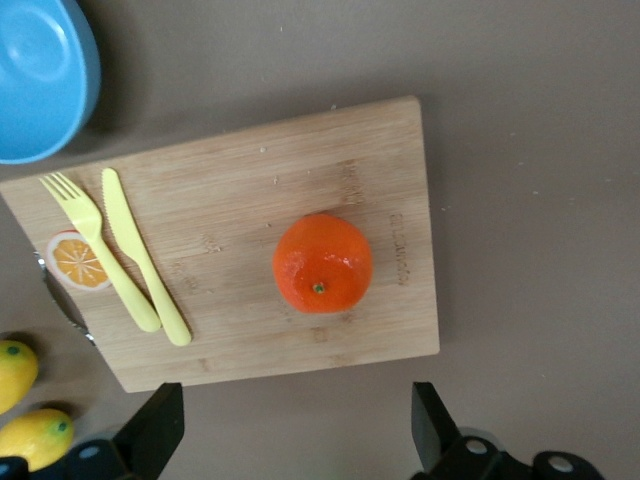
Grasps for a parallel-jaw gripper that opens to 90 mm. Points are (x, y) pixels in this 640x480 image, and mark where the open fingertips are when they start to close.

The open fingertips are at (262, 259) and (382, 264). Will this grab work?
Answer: Yes

